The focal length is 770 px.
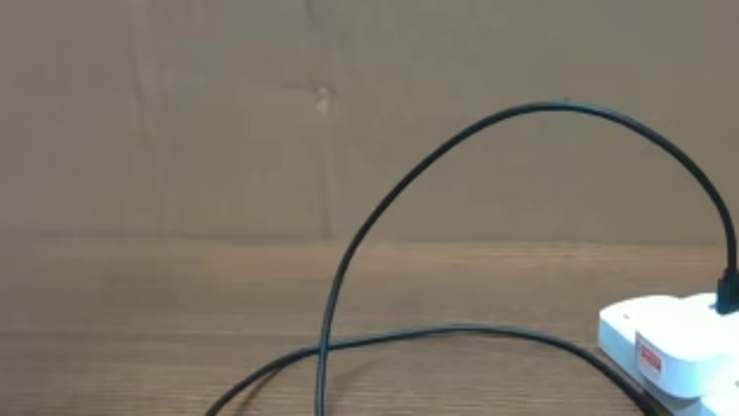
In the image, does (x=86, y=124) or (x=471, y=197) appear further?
(x=86, y=124)

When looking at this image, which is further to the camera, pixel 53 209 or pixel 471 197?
pixel 53 209

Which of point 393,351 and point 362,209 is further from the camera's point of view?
point 362,209

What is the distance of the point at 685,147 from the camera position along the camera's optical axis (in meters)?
0.572

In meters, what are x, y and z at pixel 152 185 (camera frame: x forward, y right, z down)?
(0.682, -0.179, -0.017)

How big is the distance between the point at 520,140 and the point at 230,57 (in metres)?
0.235

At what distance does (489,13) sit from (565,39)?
5.9 centimetres

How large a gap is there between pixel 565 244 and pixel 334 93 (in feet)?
0.722

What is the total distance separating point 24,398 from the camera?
0.471m

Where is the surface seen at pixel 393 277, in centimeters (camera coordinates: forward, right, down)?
(58.0, 2.0, 5.3)

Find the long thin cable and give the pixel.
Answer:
[556,107]

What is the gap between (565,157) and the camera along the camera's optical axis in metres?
0.596

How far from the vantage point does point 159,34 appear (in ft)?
2.087

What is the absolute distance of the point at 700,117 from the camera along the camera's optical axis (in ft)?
1.844

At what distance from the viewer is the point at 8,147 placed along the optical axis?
699 mm

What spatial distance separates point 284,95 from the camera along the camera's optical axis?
631mm

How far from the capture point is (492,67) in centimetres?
58.6

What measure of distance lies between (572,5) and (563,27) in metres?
0.016
